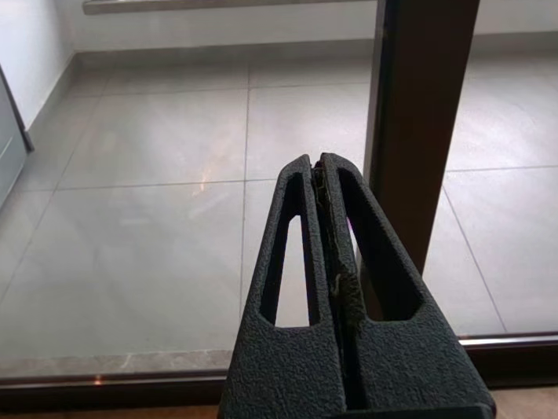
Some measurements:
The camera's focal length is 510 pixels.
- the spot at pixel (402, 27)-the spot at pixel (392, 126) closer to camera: The spot at pixel (402, 27)
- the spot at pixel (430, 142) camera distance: 564 millimeters
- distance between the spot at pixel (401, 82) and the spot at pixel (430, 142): 88 millimeters
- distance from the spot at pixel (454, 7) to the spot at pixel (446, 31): 24 millimeters
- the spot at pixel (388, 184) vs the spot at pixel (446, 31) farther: The spot at pixel (388, 184)
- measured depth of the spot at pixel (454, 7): 458 millimeters
